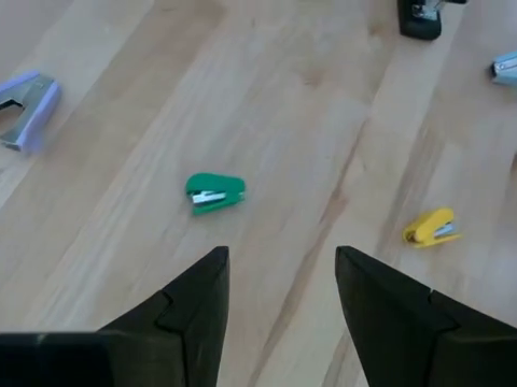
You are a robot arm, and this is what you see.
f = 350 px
> xyz of the stapler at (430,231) relative to the camera, in centimeters, axes x right, y down, z forward.
(13.3, 2.5, 25.6)
> Estimate the camera-relative 3D coordinates of the purple staple remover. Units: centimeters. Axes: x right, y down, z forward.
(-13.8, -6.6, 21.7)
